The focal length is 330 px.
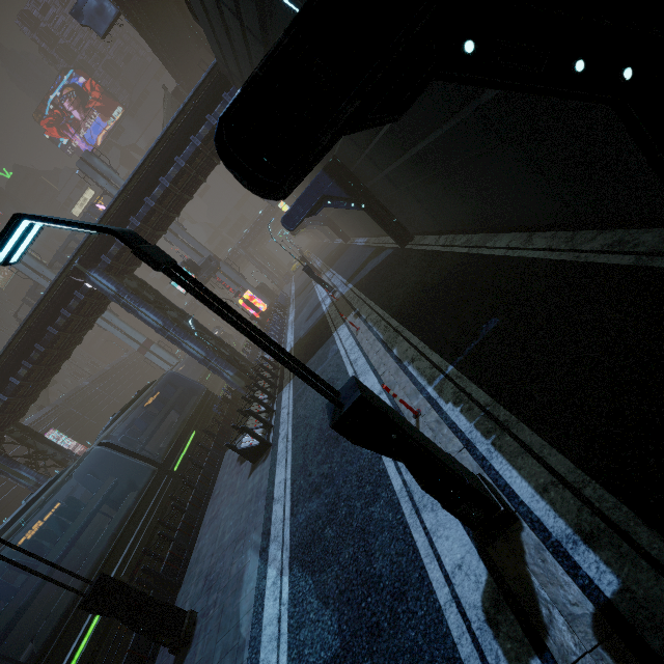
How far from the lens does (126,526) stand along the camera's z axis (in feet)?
38.0

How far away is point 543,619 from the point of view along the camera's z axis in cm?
307

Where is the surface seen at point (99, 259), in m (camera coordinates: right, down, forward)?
(-12.92, -4.00, 18.42)

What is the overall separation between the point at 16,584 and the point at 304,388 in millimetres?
14639

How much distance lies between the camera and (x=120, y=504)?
13.1 meters

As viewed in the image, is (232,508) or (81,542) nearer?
(232,508)

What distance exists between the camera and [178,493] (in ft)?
46.9

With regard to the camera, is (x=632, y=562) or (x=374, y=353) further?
(x=374, y=353)

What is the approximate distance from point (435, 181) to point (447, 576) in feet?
30.4

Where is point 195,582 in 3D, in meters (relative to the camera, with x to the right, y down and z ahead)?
(-3.82, 7.01, 9.29)

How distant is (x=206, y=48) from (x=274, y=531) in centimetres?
3913

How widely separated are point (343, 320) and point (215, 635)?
11.2 metres

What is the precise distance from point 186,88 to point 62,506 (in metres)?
42.8

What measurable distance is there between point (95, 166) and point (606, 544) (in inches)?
1932

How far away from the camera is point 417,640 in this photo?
12.5ft

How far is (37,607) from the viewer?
15500 millimetres

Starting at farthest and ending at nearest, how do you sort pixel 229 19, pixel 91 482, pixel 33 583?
pixel 91 482 → pixel 229 19 → pixel 33 583

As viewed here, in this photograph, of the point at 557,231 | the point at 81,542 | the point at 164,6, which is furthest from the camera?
the point at 164,6

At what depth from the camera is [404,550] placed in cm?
474

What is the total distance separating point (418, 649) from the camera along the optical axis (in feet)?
12.3

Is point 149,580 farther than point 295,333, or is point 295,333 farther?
point 295,333

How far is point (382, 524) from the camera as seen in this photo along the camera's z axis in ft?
17.6

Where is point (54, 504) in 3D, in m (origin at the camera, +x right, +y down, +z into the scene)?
(-9.00, 5.60, 10.77)
